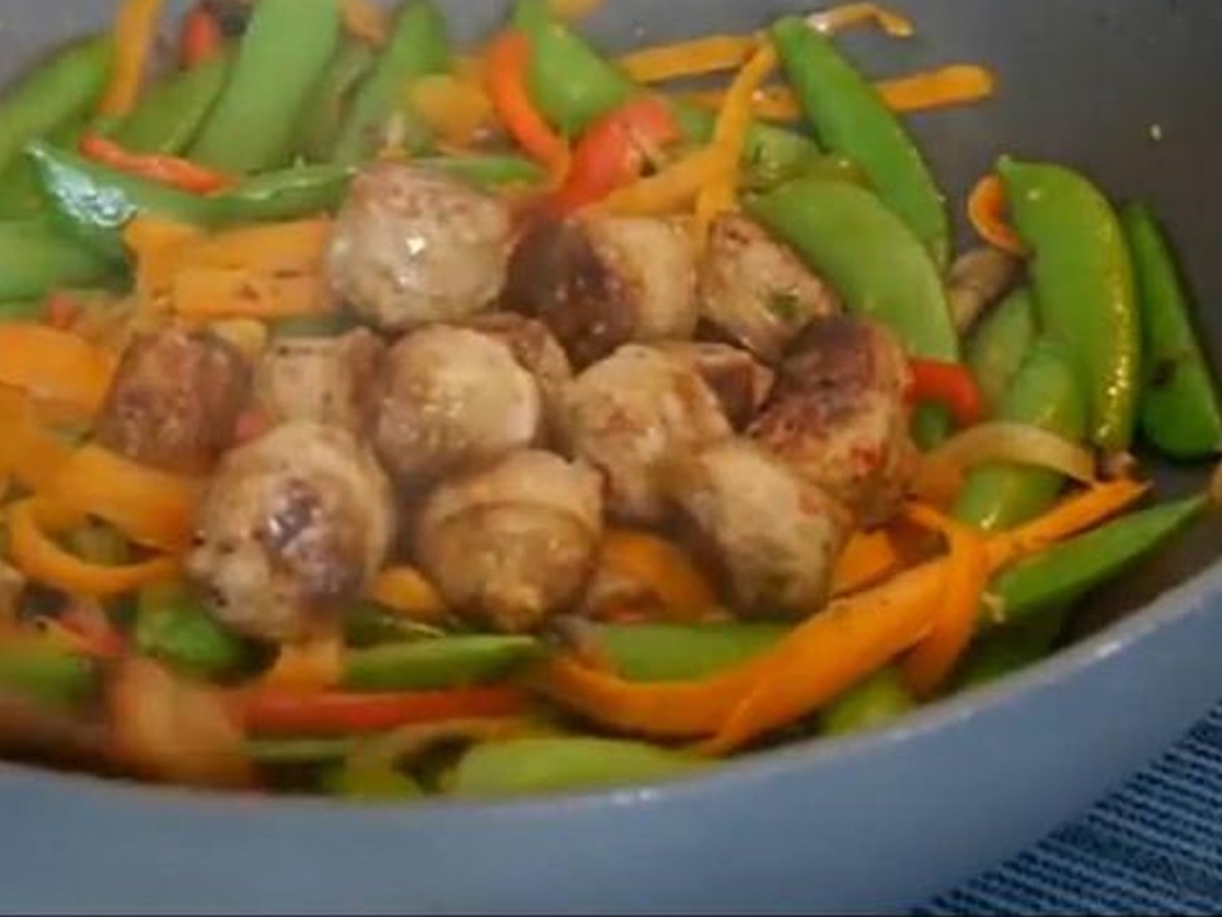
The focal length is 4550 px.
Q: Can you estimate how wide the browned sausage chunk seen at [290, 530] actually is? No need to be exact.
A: 32 millimetres
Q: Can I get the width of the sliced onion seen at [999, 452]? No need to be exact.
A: 8 millimetres
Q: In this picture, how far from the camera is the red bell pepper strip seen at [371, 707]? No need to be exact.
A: 766 millimetres
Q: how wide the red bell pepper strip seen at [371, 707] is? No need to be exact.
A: 7 millimetres
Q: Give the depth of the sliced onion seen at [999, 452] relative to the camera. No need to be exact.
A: 833 millimetres
